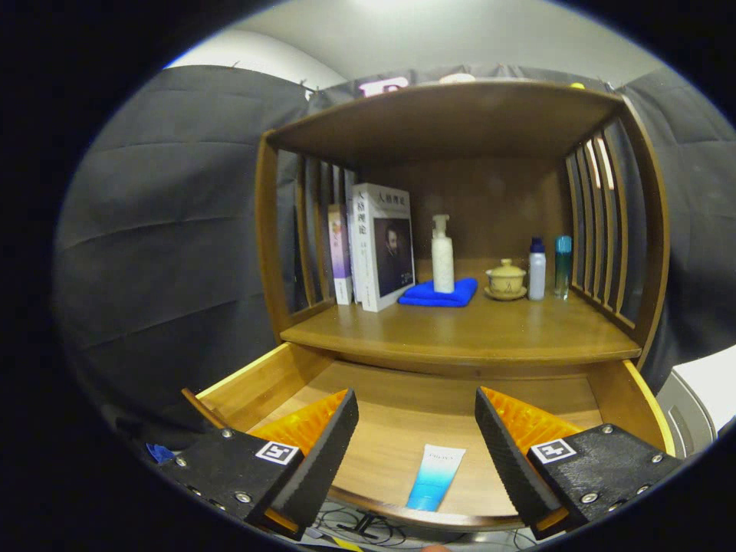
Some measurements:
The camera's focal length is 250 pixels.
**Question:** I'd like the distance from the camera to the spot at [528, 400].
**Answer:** It's about 10.3 inches away.

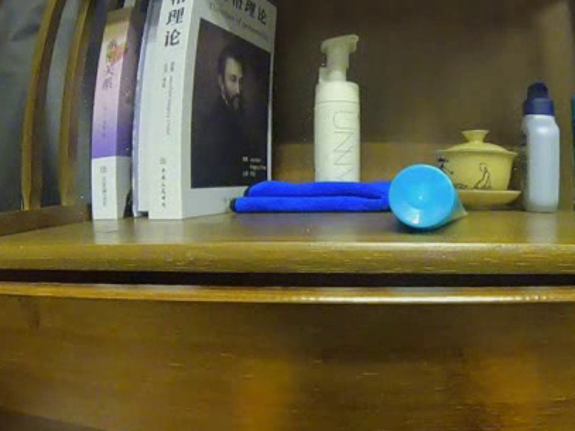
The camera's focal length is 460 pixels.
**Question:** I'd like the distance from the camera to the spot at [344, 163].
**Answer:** It's about 17.0 inches away.

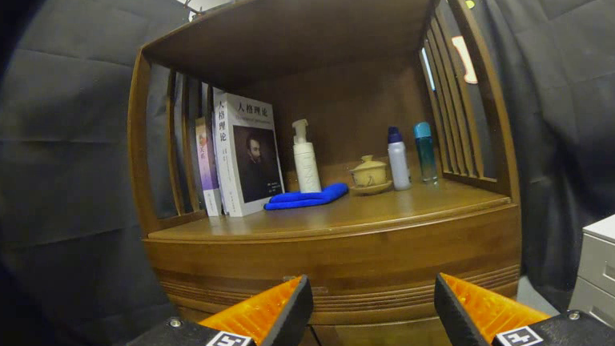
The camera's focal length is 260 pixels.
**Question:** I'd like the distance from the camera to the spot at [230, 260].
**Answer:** It's about 12.0 inches away.

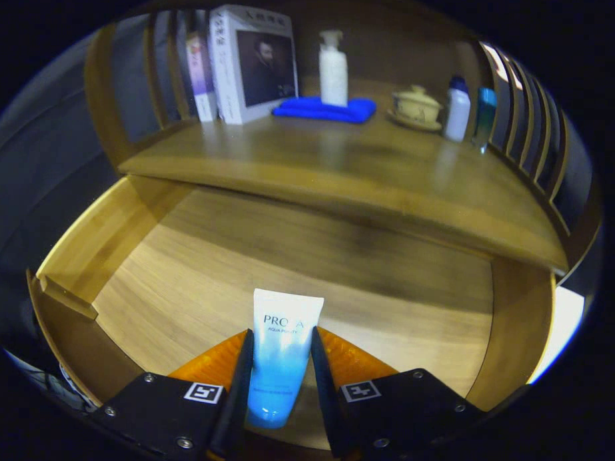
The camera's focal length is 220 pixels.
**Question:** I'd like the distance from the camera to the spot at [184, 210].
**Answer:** It's about 11.4 inches away.

